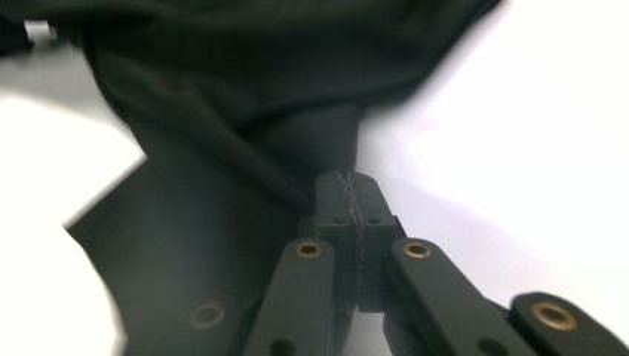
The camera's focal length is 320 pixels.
proximity winner the surface at (18, 104) vs the surface at (34, 223): The surface at (34, 223)
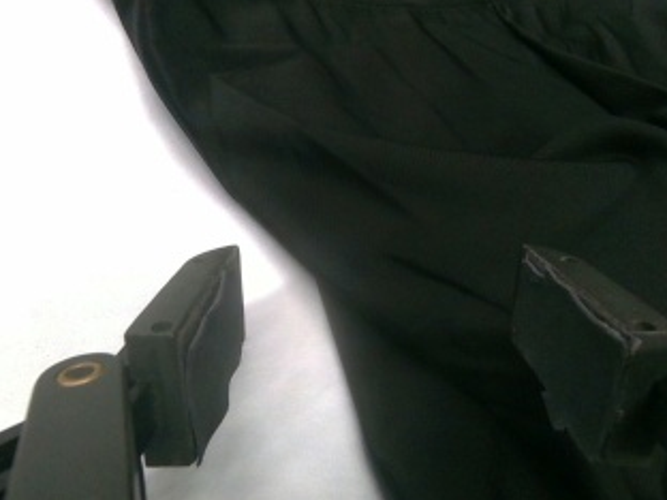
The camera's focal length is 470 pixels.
proximity winner the surface at (657, 415) vs the surface at (362, 276): The surface at (657, 415)
